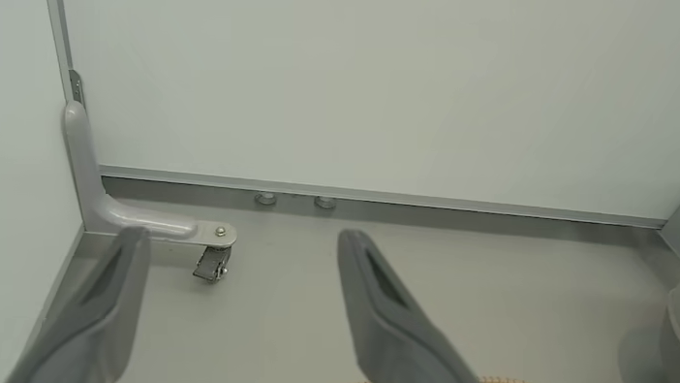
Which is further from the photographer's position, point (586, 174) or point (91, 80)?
point (586, 174)

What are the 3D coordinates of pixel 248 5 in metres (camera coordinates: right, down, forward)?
(-0.109, -0.223, 0.571)

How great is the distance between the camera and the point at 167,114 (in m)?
0.640

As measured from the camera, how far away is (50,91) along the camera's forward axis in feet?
1.450

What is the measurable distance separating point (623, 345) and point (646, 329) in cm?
6.3

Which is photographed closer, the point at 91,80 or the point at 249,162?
the point at 91,80

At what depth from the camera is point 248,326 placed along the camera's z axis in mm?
612

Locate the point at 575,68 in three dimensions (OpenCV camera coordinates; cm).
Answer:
(29.5, -15.6, 69.0)

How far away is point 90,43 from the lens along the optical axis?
562mm

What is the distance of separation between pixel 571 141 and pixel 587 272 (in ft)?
0.767

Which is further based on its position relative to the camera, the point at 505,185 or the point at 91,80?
the point at 505,185

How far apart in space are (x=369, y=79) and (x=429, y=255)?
309 millimetres

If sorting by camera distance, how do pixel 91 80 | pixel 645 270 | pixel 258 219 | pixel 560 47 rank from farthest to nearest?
pixel 645 270 > pixel 258 219 > pixel 560 47 > pixel 91 80

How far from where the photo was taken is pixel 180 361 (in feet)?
1.796

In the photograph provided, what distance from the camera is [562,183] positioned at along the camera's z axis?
811mm

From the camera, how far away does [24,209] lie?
404 mm

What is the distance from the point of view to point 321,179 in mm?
746

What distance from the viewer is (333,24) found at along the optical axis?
604mm

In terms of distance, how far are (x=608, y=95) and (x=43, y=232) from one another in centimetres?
73.6

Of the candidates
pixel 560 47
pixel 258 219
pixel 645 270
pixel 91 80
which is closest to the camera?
pixel 91 80

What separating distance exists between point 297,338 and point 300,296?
2.85 inches

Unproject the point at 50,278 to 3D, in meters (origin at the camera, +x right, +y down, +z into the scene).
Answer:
(-0.325, 0.099, 0.480)
